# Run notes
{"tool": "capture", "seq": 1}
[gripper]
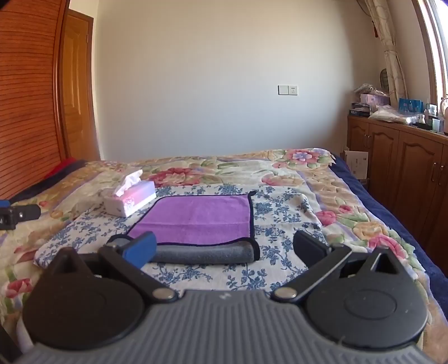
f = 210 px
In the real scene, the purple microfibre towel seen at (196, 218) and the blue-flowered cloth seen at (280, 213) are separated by 21 cm, point to point.
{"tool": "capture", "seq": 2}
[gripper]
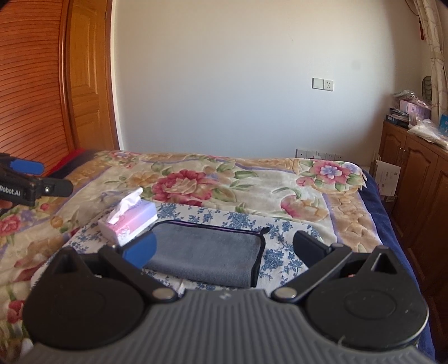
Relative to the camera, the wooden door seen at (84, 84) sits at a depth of 134 cm.
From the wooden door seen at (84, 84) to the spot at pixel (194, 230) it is 172 cm.
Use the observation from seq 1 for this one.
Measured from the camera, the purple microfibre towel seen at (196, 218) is 49 cm away.
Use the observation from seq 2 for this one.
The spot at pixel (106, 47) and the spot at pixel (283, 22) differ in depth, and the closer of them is the spot at pixel (283, 22).
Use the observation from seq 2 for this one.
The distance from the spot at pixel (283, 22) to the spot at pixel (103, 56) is 162 cm.
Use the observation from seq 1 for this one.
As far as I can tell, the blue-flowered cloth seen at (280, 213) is 50 cm from the camera.
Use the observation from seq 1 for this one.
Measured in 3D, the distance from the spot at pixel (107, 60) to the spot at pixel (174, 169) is 162 cm.
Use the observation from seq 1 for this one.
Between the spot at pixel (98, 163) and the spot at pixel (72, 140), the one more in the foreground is the spot at pixel (98, 163).
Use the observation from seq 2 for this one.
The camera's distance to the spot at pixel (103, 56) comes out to 144 cm.
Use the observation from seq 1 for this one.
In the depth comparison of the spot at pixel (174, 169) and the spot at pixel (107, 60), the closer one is the spot at pixel (174, 169).
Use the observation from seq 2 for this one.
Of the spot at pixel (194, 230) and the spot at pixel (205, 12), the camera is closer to the spot at pixel (194, 230).
